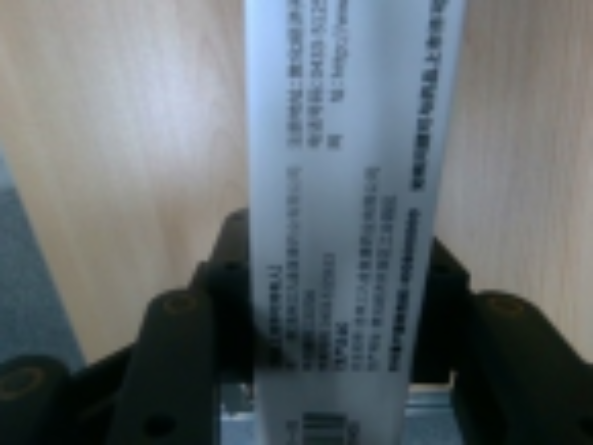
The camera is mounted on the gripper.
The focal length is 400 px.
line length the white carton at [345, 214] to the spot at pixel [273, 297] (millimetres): 20
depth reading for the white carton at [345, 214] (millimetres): 68
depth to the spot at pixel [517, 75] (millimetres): 206
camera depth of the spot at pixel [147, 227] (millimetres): 238
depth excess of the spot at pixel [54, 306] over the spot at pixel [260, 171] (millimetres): 928
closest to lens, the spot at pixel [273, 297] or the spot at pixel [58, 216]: spot at pixel [273, 297]
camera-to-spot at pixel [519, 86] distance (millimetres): 208
